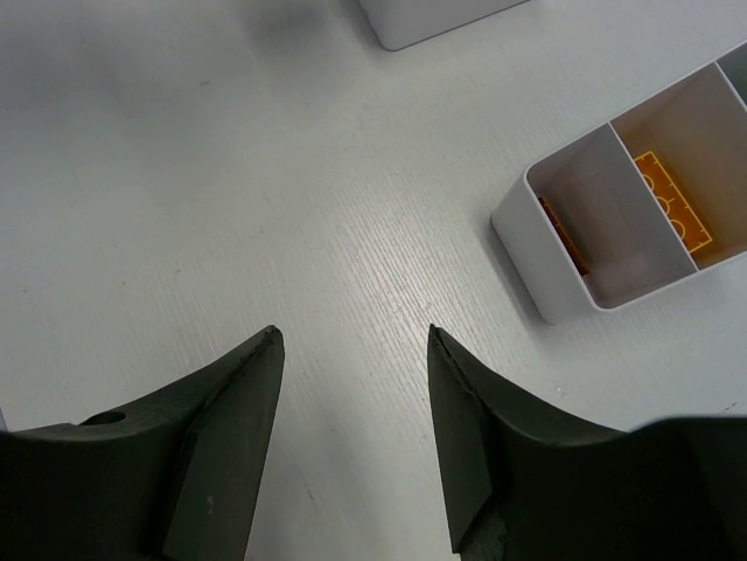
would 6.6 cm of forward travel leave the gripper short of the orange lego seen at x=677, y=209 yes
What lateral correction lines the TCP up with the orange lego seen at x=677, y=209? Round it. 7 in right
